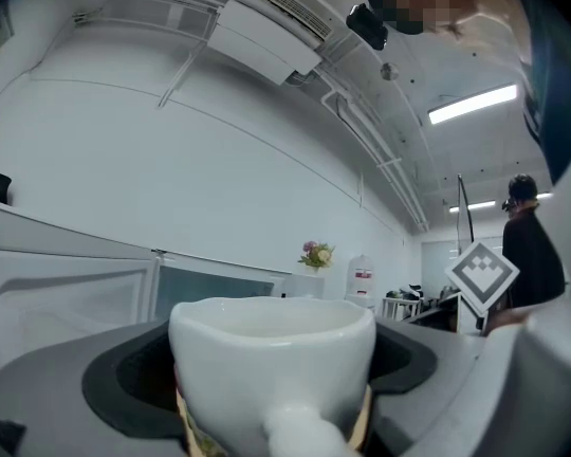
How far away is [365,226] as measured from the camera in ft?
7.86

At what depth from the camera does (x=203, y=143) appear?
107.8cm

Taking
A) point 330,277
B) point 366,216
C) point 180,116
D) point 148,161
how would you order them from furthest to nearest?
1. point 366,216
2. point 330,277
3. point 180,116
4. point 148,161

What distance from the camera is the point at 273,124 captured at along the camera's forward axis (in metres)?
1.56

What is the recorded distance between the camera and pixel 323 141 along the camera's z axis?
6.808 ft

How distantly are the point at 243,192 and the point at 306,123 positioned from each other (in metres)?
1.44

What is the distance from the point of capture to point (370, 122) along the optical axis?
65.40 inches

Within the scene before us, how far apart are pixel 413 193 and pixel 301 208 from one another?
110.50 inches

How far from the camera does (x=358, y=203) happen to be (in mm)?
2380

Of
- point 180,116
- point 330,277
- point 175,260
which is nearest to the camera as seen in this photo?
point 175,260

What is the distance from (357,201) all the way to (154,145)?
2.52m

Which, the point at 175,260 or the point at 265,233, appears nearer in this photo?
the point at 175,260

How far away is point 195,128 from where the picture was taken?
1.05 meters

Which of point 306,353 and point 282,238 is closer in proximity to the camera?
point 306,353

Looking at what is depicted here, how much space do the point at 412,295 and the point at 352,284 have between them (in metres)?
1.80

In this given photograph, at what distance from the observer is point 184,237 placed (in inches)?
36.00

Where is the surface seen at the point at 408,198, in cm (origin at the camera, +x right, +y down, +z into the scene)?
(261.0, -67.2, 295.2)

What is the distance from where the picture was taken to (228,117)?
1247 millimetres

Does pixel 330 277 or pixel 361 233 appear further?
pixel 361 233

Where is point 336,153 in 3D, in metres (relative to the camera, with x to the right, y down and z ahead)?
(0.764, -1.110, 2.236)

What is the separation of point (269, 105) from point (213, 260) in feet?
6.32

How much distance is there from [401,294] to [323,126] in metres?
3.23

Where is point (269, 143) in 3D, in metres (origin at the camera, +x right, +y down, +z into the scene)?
(-0.152, -0.839, 1.473)
